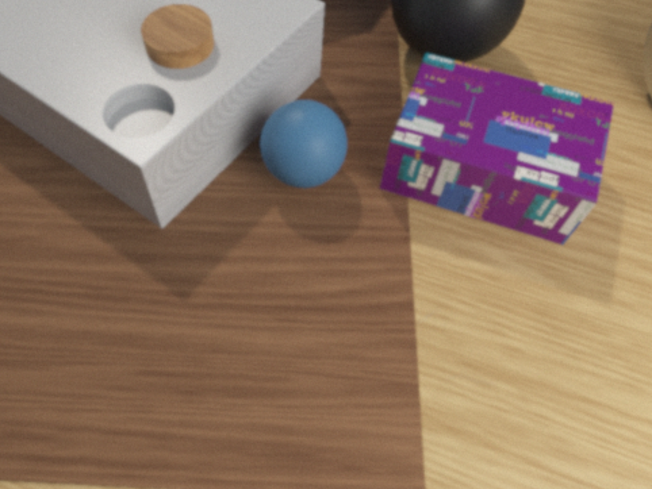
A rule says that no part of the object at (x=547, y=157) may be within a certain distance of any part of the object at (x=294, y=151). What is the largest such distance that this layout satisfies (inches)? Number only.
0.7

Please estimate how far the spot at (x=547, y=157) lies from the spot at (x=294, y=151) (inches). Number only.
4.2

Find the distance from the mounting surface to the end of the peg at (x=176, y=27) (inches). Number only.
0.4

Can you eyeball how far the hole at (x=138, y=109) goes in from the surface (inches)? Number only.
0.4

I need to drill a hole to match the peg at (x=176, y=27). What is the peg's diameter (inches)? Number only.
1.2

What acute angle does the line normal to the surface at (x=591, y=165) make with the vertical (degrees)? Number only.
0

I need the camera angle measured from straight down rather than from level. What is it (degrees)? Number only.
31

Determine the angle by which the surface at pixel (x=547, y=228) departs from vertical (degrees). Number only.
0

